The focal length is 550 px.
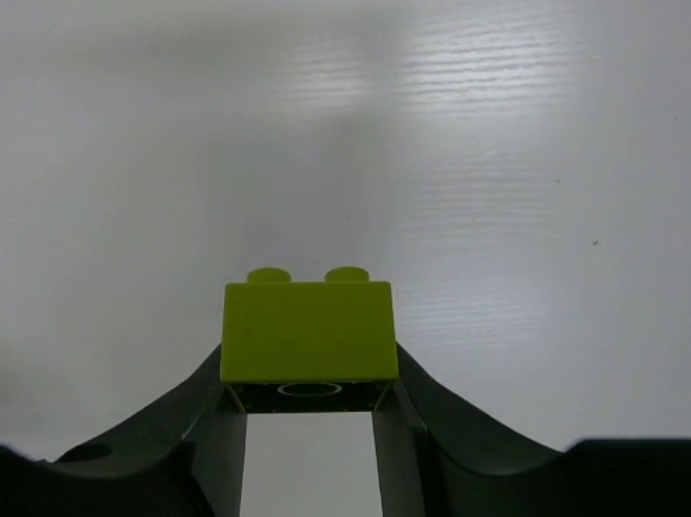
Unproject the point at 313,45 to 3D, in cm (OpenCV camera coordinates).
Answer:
(-1.6, -10.6, 27.4)

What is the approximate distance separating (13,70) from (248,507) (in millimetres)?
307

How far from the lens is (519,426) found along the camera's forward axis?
0.340 meters

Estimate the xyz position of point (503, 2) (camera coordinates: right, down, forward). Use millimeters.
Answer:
(75, -122, 264)

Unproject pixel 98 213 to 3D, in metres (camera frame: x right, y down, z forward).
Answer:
(-0.141, -0.026, 0.309)

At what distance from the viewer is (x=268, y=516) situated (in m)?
0.375

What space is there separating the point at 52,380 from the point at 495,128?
311 mm

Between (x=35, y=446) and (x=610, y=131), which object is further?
(x=35, y=446)

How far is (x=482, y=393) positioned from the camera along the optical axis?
0.334 m

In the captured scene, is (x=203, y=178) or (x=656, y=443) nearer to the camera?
(x=656, y=443)

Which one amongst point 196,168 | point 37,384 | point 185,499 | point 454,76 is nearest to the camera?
point 185,499

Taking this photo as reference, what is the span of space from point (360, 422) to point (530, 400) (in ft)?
0.339

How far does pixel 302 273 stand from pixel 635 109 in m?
0.191

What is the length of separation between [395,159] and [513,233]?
0.075m

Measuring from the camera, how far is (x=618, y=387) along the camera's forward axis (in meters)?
0.328

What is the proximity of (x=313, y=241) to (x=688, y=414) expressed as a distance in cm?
24.4

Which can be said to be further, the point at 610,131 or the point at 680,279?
the point at 680,279

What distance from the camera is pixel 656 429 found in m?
0.336

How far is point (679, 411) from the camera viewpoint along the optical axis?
0.331m

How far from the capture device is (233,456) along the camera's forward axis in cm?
10.9

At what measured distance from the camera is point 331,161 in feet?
0.962

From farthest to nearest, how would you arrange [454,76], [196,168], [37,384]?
[37,384]
[196,168]
[454,76]

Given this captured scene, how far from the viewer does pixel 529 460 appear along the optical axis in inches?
2.64
